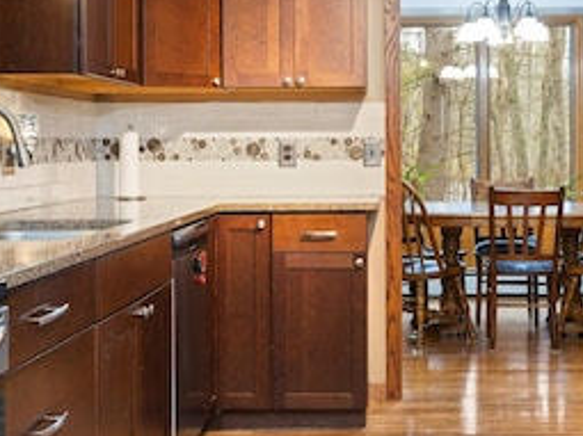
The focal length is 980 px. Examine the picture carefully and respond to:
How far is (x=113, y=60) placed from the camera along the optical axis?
3.74m

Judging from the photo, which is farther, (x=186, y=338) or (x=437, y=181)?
(x=437, y=181)

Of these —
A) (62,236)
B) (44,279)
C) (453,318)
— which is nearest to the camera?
(44,279)

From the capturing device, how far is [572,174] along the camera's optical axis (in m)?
7.15

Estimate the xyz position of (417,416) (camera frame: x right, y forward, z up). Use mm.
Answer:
(527, 4082, -825)

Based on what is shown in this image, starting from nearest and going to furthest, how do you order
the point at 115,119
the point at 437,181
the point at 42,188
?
the point at 42,188 → the point at 115,119 → the point at 437,181

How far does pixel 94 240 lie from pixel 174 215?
0.86m

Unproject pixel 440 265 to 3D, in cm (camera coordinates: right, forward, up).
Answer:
(84, 546, -27)

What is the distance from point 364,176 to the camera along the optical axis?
14.4ft

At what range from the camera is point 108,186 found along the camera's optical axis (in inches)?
179

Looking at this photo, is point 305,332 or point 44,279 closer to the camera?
point 44,279

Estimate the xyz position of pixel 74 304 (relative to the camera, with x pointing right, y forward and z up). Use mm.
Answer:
(-481, 2279, -192)

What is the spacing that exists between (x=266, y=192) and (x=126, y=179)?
2.05 feet

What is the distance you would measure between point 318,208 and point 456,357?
1672mm

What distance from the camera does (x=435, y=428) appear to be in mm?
3913

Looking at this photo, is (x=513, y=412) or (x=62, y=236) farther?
(x=513, y=412)

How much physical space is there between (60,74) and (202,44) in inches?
33.2

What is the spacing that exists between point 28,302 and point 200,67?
231cm

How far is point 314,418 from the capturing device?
403cm

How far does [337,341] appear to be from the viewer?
3.93 metres

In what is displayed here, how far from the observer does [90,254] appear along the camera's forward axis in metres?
2.33

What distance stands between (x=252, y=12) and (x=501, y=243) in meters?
2.66

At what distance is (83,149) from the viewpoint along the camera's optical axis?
433 cm
